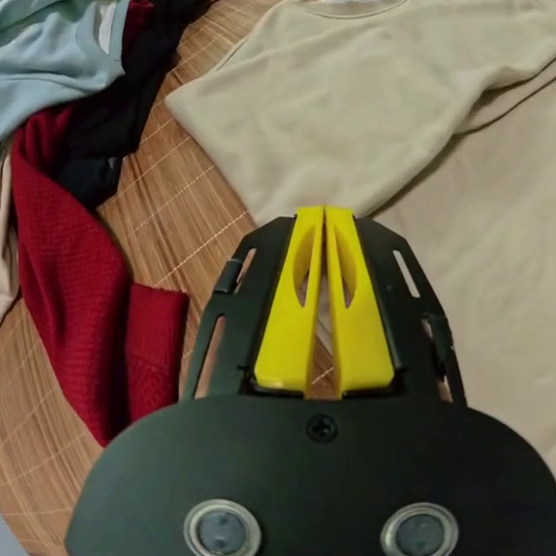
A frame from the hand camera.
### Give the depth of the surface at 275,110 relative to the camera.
20.2 centimetres

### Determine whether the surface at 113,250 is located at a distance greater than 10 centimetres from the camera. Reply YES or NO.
YES

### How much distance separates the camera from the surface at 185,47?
31.8 centimetres

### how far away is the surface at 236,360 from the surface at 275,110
20.7 centimetres

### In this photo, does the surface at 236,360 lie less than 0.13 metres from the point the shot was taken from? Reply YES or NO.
YES

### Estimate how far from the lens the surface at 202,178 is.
23.9 centimetres

